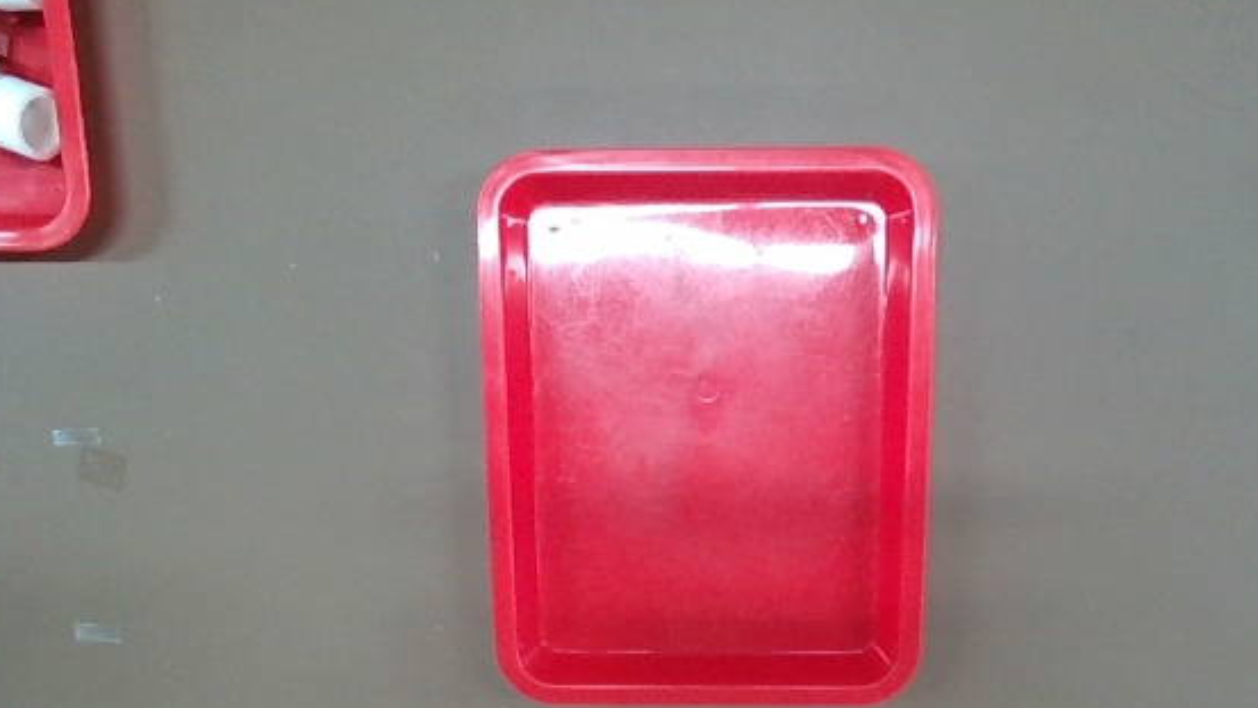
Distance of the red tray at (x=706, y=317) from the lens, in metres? 0.539 m
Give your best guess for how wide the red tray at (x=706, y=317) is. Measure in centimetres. 26.0 cm
